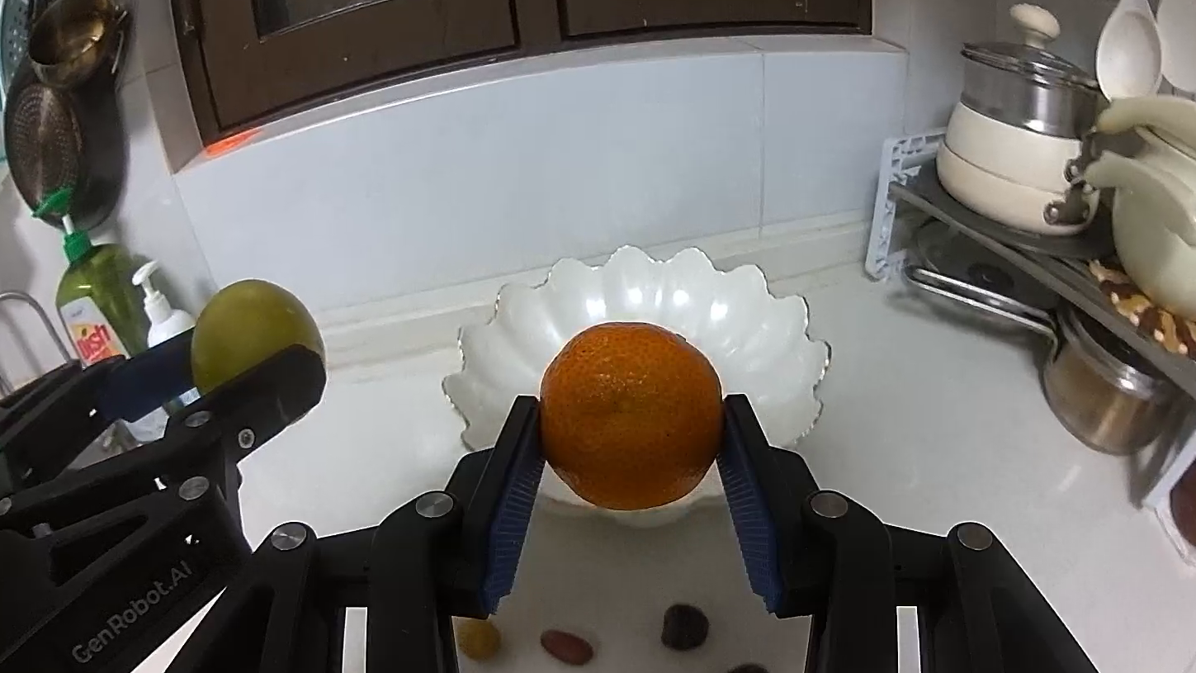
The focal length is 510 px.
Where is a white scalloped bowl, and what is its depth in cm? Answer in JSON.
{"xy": [754, 338], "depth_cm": 42.0}
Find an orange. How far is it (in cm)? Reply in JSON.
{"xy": [630, 398], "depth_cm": 10.3}
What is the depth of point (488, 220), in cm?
45.6
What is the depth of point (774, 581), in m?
0.064
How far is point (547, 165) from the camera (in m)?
0.443
